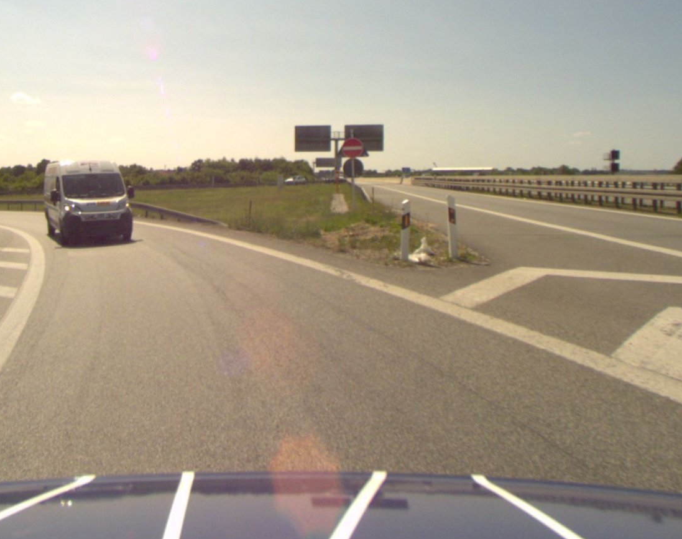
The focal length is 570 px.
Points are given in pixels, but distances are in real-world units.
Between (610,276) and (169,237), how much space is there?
11680 millimetres

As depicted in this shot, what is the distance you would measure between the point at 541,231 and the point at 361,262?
6.31 meters

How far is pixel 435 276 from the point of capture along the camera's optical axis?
9.63m

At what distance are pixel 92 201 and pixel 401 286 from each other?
9.88 m

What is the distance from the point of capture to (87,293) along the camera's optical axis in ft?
27.7

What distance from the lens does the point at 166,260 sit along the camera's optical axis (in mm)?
11746

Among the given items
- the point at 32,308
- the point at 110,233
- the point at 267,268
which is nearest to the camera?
the point at 32,308

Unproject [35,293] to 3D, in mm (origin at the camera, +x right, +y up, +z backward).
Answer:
(-4987, -469, -8470)

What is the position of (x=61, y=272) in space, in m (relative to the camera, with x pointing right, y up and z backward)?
(-5.60, -0.15, -10.45)

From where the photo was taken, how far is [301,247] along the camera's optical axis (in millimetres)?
13606

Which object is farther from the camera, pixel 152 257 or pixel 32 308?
pixel 152 257

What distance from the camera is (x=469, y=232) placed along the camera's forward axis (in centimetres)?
1543

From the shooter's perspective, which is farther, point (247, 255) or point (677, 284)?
point (247, 255)

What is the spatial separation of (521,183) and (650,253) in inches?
963

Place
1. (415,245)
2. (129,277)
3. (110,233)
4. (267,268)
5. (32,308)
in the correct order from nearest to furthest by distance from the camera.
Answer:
1. (32,308)
2. (129,277)
3. (267,268)
4. (415,245)
5. (110,233)

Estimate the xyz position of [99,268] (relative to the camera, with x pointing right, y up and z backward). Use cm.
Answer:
(-506, -5, -1109)

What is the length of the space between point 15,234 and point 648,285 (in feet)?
63.9

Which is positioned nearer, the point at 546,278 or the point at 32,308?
the point at 32,308

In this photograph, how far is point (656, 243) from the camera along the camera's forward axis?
1341cm

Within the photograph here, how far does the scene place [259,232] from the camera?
16739 mm

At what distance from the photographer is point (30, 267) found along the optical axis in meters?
11.3

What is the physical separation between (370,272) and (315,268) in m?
1.03

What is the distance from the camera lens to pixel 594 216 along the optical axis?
20.2 meters
